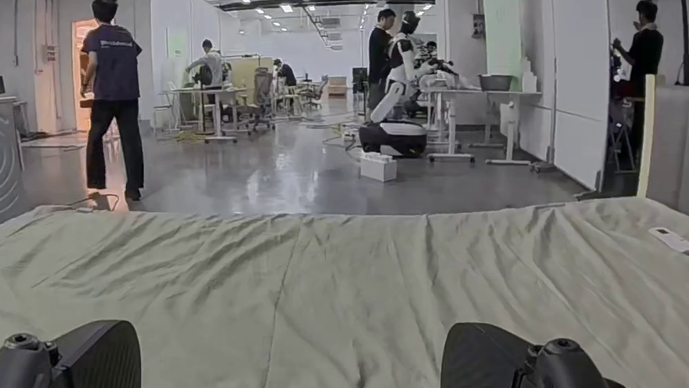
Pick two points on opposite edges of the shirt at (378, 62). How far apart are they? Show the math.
Actual size ~ 64.1 cm
Edges: (377, 83), (380, 27)
Apparent size = sqrt((380 - 377)**2 + (83 - 27)**2) = 56 px
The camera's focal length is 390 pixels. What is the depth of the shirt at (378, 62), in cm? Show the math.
Distance = focal length * actual size / apparent size = 390 * 64.1 / 56 = 446.4 cm
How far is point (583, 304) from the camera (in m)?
0.496
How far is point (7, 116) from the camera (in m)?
2.191
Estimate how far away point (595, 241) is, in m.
0.705
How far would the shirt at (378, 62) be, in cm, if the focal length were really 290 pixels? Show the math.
Distance = focal length * actual size / apparent size = 290 * 64.1 / 56 = 331.9 cm
